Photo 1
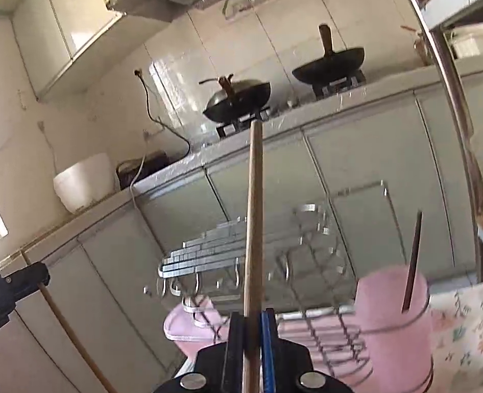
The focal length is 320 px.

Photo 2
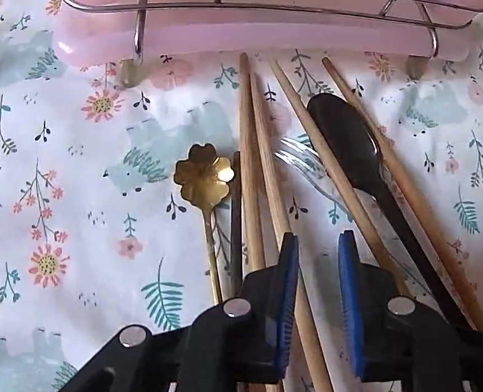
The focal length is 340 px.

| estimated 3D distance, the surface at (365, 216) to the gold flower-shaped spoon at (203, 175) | 7.7 cm |
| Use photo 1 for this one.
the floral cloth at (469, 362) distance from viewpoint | 24.6 cm |
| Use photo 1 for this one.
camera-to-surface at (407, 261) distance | 103.1 cm |
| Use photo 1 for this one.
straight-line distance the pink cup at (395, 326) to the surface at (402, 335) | 1.3 cm |
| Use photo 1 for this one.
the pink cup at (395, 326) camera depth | 18.7 cm |
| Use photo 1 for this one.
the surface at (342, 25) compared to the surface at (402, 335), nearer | the surface at (402, 335) |
